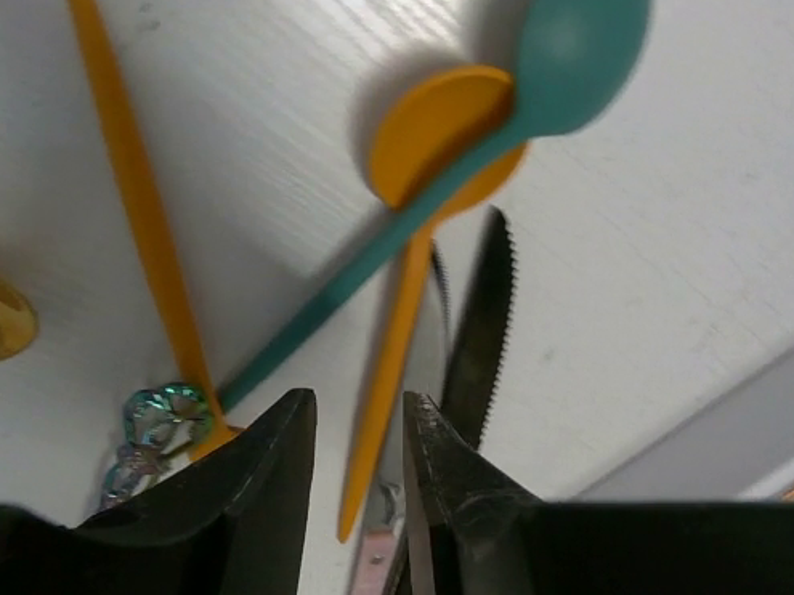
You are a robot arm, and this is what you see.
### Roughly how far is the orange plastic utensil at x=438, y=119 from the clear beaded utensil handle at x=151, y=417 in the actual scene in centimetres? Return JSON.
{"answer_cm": 11.8}

